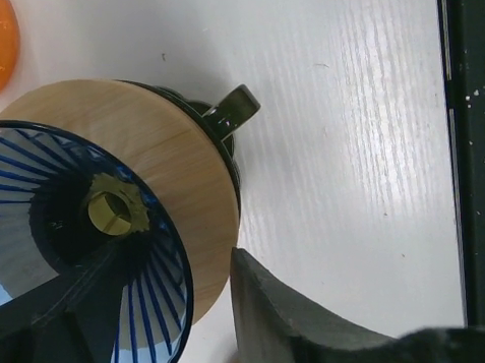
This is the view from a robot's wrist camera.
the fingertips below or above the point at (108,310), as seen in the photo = above
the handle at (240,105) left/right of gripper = right
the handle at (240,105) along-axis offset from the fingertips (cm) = 5.5
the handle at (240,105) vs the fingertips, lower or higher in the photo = higher
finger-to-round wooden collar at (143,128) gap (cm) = 4.7
